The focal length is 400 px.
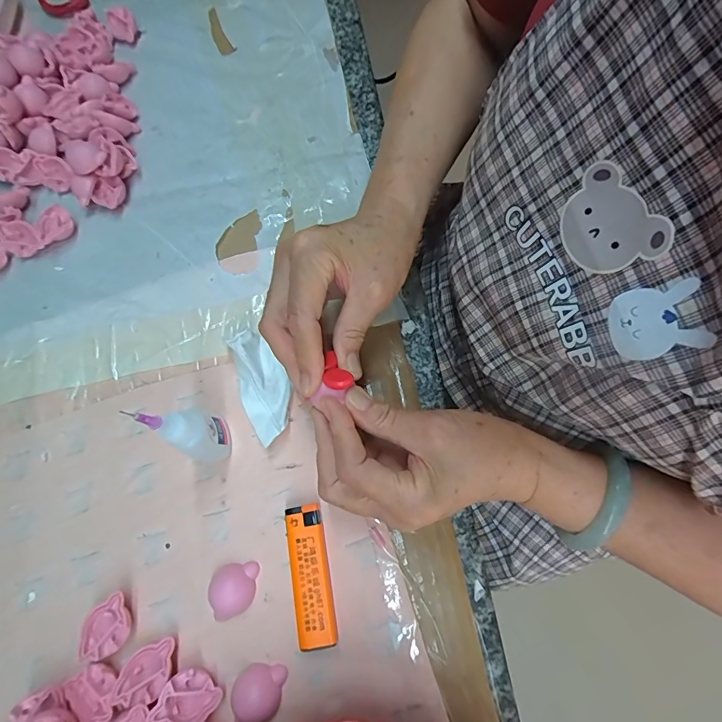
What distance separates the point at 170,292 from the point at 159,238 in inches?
2.07

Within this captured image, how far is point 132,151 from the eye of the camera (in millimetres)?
372

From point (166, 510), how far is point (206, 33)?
468 millimetres

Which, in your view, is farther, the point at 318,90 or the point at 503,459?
the point at 318,90

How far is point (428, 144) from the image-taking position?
27.9 centimetres

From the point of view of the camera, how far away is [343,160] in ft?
1.183

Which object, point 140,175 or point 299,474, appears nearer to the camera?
point 299,474

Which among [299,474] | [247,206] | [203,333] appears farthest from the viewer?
[247,206]

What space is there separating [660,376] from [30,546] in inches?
15.38

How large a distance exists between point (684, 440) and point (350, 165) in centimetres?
31.4

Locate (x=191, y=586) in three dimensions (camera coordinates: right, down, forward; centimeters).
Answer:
(-11.0, 14.6, 26.2)

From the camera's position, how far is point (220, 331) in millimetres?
313

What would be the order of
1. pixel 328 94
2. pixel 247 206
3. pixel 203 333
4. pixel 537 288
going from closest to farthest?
pixel 537 288 → pixel 203 333 → pixel 247 206 → pixel 328 94

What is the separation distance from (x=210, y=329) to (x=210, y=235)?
0.280 feet

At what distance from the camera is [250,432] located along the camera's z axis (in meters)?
0.289

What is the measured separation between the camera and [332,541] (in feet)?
0.866

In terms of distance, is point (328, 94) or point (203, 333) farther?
point (328, 94)

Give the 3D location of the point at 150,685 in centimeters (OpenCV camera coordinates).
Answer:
(-12.2, 18.9, 23.5)

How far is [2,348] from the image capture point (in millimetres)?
318

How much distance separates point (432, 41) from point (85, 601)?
46.4 centimetres

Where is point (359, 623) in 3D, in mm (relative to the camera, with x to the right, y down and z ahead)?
(-1, 163, 250)

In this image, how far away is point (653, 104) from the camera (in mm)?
166

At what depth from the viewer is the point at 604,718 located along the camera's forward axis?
103.3 cm
